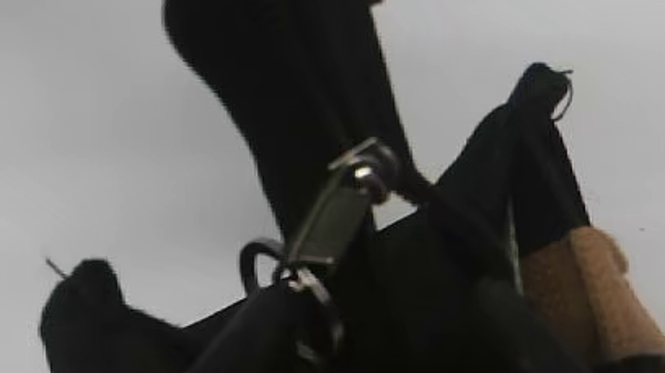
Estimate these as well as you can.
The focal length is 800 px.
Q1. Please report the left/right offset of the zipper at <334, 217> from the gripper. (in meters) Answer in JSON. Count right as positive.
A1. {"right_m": -0.007}

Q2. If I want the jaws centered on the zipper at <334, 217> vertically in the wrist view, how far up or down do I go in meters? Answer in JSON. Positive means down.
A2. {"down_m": -0.022}

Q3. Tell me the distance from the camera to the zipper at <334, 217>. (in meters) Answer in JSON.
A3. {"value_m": 0.113}

